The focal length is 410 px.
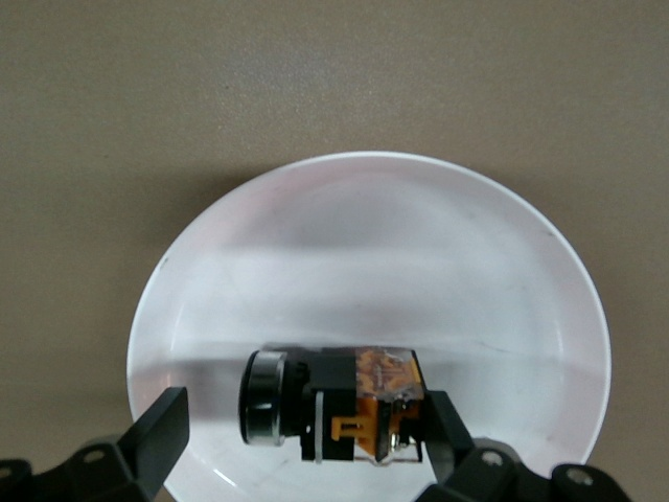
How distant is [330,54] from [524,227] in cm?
9.3

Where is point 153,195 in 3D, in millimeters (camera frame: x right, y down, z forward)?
(-72, -22, 157)

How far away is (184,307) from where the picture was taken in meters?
0.159

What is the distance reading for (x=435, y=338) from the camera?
167mm

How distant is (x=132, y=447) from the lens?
0.113 meters

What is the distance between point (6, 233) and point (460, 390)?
19.7 cm

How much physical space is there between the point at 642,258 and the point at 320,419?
5.56 inches

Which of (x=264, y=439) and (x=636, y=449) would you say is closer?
(x=264, y=439)

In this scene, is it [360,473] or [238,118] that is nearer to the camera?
[238,118]

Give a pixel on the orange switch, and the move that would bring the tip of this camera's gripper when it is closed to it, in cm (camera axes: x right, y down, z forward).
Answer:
[333,407], offset (1.0, -0.6, -2.4)

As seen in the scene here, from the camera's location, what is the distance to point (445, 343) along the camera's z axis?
0.548 ft

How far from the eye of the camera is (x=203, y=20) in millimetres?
142

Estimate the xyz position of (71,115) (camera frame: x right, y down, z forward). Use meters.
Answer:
(-0.099, -0.051, 0.150)

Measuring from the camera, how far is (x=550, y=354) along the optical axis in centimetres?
16.4

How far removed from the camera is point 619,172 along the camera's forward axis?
0.153 metres

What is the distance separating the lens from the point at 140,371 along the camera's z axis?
156mm

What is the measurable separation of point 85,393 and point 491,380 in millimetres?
177
